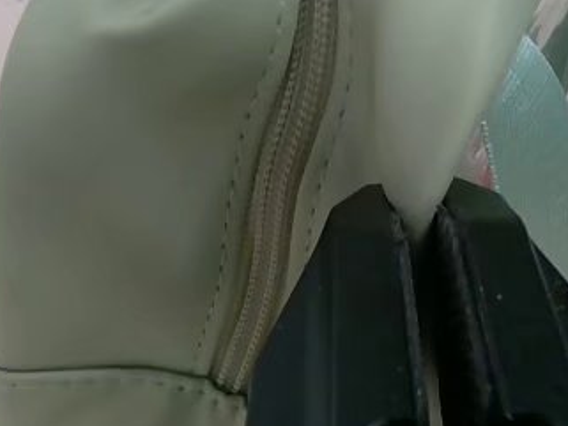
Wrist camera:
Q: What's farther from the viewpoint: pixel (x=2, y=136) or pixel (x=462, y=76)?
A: Pixel (x=2, y=136).
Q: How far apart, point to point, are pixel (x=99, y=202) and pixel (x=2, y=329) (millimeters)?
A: Approximately 34 mm.
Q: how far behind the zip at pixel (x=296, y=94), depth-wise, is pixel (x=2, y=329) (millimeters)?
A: Approximately 26 mm.
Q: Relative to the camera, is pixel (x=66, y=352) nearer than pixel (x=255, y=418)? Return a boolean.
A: False
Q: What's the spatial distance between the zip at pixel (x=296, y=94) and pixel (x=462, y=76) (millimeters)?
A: Approximately 29 mm.
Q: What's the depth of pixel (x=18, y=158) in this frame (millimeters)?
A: Approximately 112 mm.
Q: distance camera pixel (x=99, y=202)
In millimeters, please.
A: Approximately 114 mm.
